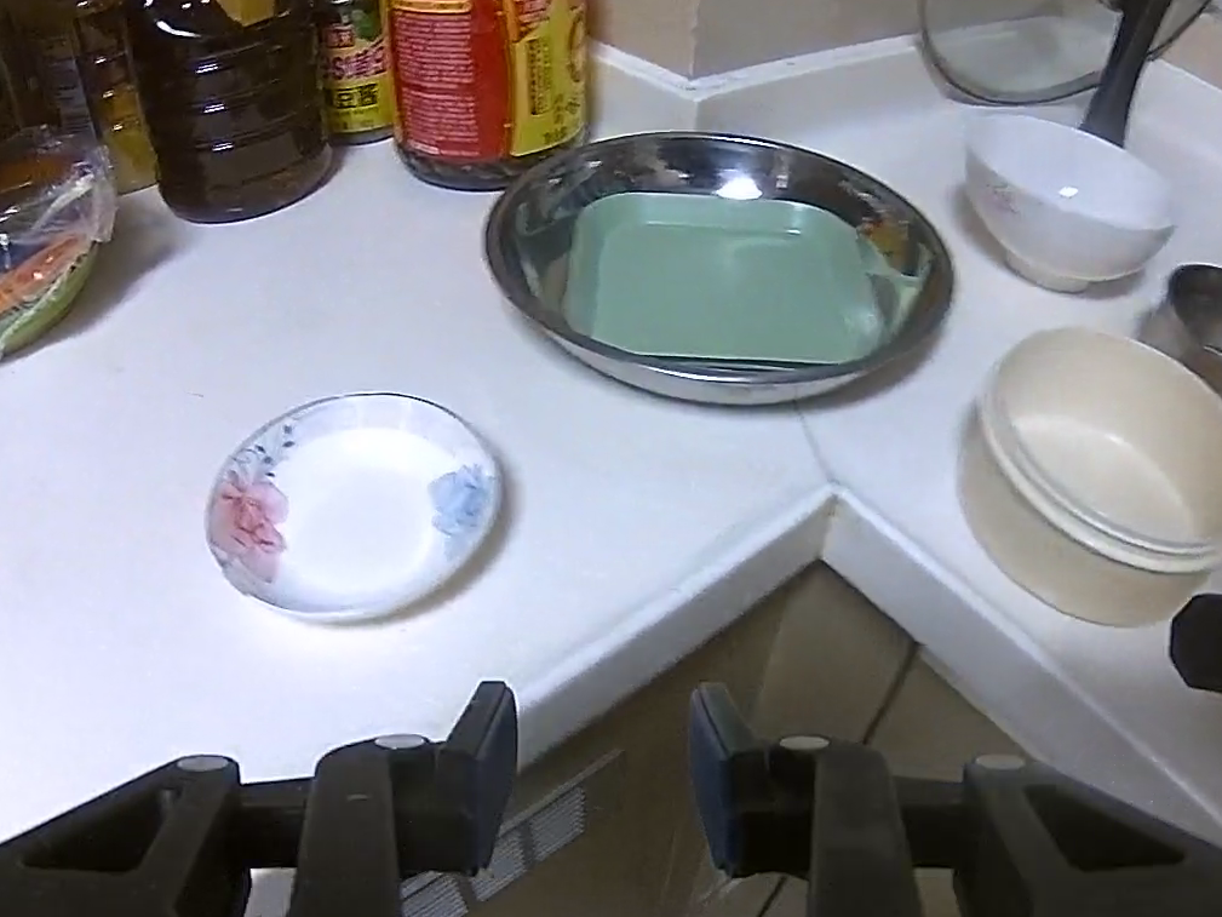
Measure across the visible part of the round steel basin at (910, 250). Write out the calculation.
True span ≈ 20.8 cm
Edges: (485, 251), (951, 287)
Span in the image = √((951 − 485)² + (287 − 251)²) = 467 px
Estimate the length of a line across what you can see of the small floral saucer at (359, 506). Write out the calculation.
True span ≈ 10.4 cm
Edges: (222, 573), (483, 442)
Span in the image = √((483 − 222)² + (573 − 442)²) = 292 px
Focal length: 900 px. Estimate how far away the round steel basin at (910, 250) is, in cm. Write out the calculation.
Distance from the camera = focal length × true span / span in the image = 900 × 20.8 / 467 = 40.1 cm
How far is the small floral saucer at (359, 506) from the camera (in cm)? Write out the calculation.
Distance from the camera = focal length × true span / span in the image = 900 × 10.4 / 292 = 32.1 cm
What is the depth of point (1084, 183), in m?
0.45
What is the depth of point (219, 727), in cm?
26.2
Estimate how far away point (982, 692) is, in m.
0.31
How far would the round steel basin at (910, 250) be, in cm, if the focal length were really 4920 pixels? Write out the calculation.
Distance from the camera = focal length × true span / span in the image = 4920 × 20.8 / 467 = 219.1 cm
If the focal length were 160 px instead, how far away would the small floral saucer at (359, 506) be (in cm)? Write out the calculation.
Distance from the camera = focal length × true span / span in the image = 160 × 10.4 / 292 = 5.7 cm
